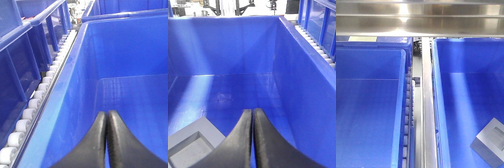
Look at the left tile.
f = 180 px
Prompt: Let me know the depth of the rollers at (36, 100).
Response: about 17.5 inches

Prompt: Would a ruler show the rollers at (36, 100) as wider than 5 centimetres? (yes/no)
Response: no

